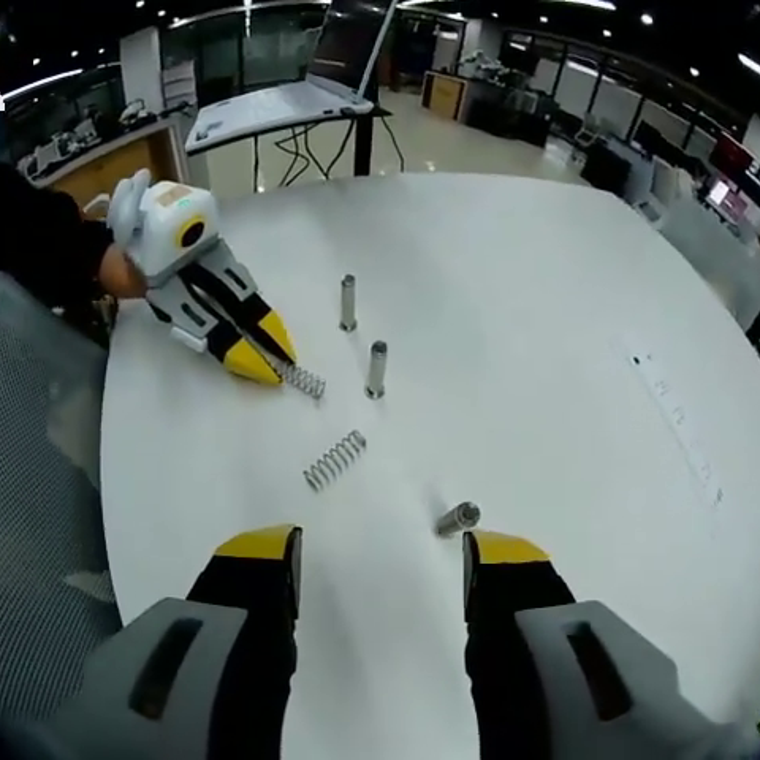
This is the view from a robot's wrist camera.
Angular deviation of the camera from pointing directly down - 34 deg
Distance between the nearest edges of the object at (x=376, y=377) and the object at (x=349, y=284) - 6.5 cm
